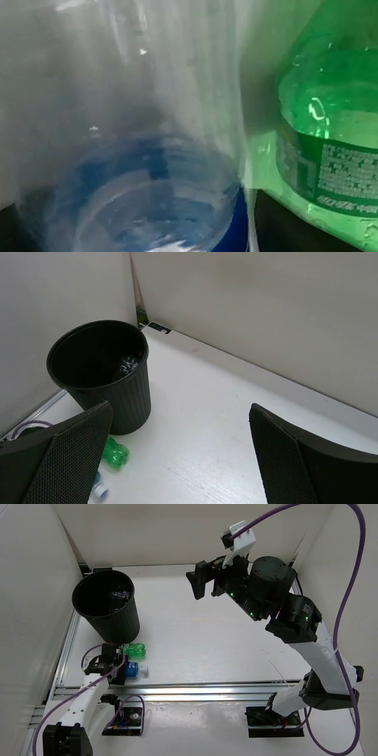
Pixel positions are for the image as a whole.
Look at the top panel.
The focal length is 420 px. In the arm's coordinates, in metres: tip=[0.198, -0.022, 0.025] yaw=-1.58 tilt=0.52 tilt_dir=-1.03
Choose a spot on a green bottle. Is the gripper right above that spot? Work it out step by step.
Green bottle: at (368, 136)
Going straight down, the gripper lands at: (149, 196)
Offset right in the picture ≈ 0.058 m
Offset up in the picture ≈ 0.031 m
Picture right, in the arm's axes = (cos(yaw), sin(yaw)) = (cos(-1.58), sin(-1.58)) = (-0.009, -1.000)
Picture up, in the arm's axes = (-sin(yaw), cos(yaw)) = (1.000, -0.009)
Move = offset right × picture right + offset up × picture up = 0.058 × (-0.009, -1.000) + 0.031 × (1.000, -0.009) = (0.030, -0.058) m
Goal = tip + move = (0.198, -0.022) + (0.030, -0.058) = (0.228, -0.080) m
Distance to move = √(0.030² + (-0.058)²) = 0.065 m
Lined up (within 0.02 m)? 0.065 ≥ 0.02, so no
